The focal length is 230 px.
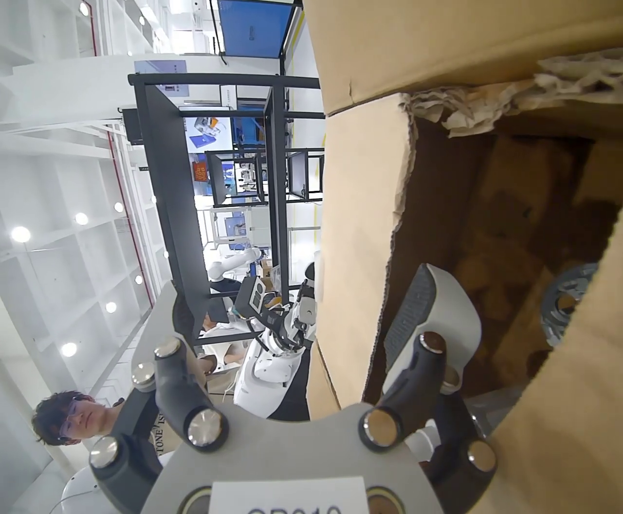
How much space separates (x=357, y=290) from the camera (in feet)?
0.476

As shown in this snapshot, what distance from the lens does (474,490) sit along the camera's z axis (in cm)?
5.6

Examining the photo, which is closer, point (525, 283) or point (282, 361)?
point (525, 283)

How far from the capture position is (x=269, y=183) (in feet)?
3.094

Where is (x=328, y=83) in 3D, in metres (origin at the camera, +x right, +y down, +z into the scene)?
(0.012, -0.109, 0.145)

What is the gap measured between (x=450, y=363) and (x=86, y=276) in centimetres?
564.6

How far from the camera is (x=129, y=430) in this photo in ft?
0.212

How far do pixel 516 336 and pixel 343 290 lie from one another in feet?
0.541

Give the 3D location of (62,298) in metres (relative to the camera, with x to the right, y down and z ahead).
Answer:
(-3.980, 0.668, 3.543)

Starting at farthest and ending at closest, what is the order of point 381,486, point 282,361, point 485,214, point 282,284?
point 282,284
point 282,361
point 485,214
point 381,486

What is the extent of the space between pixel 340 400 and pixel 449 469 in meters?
0.162

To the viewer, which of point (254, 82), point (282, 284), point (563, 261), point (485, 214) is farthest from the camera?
point (282, 284)

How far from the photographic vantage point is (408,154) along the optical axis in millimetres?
86

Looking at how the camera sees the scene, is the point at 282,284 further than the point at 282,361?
Yes

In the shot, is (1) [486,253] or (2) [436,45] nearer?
(2) [436,45]

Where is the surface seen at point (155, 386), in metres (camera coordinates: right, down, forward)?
(-0.046, 0.039, 0.069)

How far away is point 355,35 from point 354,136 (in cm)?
4.4

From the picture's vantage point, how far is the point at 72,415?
2.614 ft

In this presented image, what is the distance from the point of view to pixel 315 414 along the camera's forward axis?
0.295 meters

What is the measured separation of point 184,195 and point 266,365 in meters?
0.635

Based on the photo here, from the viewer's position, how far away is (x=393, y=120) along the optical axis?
0.091m

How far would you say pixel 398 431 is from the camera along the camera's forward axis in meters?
0.055

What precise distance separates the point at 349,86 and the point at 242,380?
536 mm
